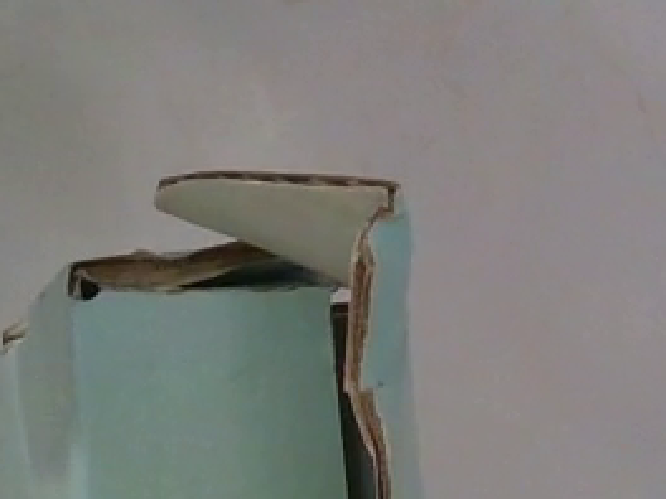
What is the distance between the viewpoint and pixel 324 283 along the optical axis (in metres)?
0.107

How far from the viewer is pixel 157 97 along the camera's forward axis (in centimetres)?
26.6

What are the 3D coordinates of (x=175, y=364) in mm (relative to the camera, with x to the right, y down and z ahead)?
(-16, 12, 103)

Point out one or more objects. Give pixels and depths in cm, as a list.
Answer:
- paper box (185, 477): 10.1 cm

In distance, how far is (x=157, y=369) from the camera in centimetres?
10.3

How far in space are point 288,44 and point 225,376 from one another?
0.641 ft

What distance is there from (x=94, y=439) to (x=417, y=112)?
210mm

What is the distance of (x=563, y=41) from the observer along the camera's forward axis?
0.324 m

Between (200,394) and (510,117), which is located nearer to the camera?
(200,394)

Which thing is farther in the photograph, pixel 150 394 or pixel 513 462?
pixel 513 462

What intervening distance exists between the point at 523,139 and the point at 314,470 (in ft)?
0.729

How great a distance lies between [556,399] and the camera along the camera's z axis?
0.956ft

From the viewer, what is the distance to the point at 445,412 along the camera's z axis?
277 mm

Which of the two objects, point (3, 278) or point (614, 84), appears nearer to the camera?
point (3, 278)

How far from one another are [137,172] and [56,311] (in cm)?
14.8

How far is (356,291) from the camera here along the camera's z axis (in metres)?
0.093

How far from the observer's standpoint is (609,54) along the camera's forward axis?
0.330m

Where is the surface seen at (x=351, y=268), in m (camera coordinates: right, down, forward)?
(0.002, 0.002, 0.096)
